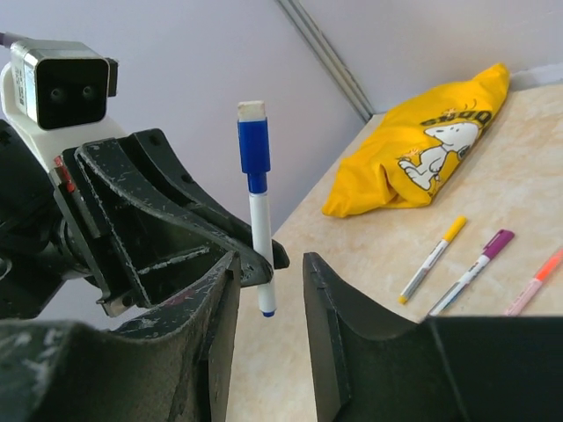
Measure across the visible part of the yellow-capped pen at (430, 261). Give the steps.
Physical size ≈ 14.2 cm
Endpoints: (400, 303), (464, 216)
Size in the image = sqrt((464 - 400)^2 + (303 - 216)^2) = 108 px
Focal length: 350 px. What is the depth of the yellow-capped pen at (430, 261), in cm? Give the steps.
Depth = focal length * physical size / size in the image = 350 * 14.2 / 108 = 46.0 cm
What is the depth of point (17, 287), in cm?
25.4
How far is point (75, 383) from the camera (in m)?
0.034
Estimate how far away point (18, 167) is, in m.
0.225
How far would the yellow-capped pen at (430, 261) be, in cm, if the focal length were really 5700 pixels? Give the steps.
Depth = focal length * physical size / size in the image = 5700 * 14.2 / 108 = 749.4 cm
